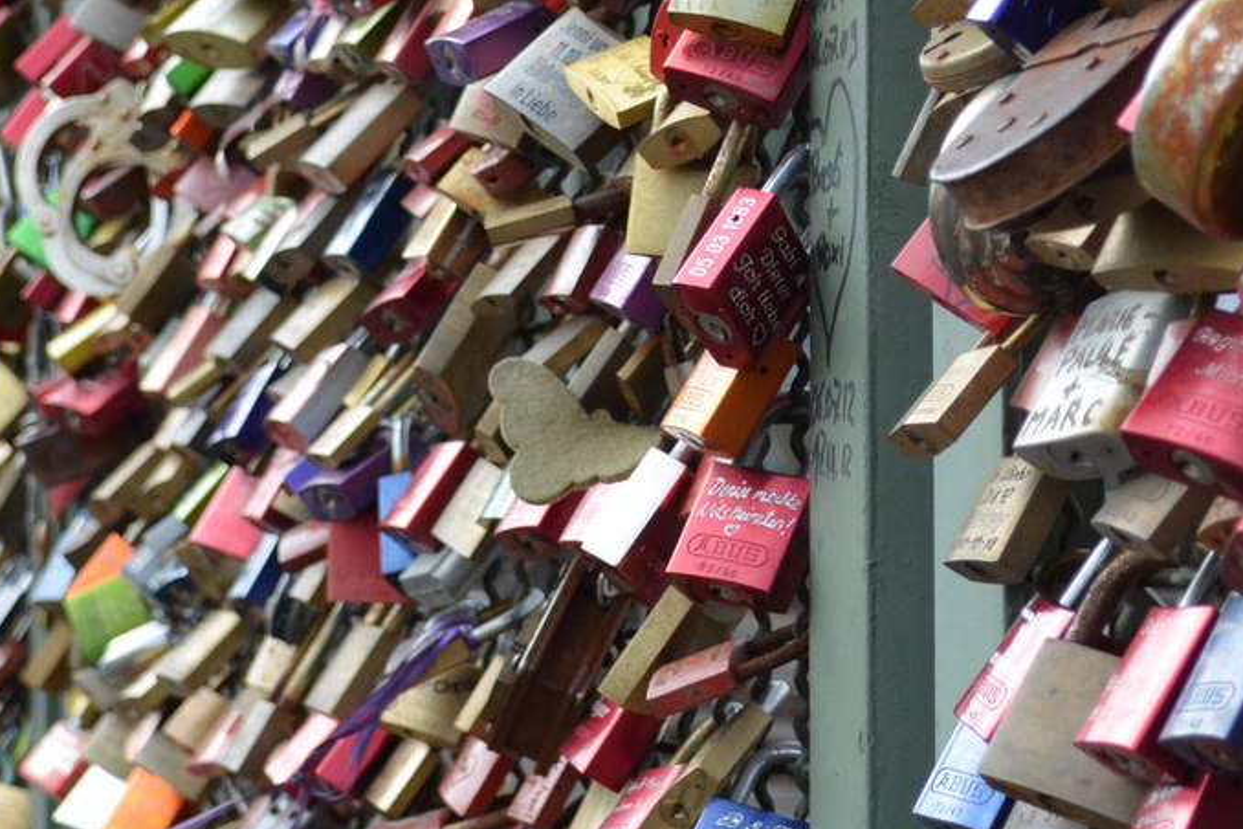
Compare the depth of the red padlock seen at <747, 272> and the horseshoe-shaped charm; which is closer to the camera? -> red padlock
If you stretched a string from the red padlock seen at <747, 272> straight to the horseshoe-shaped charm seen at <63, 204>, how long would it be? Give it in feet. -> 1.9
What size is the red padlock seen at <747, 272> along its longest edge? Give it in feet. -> 0.3
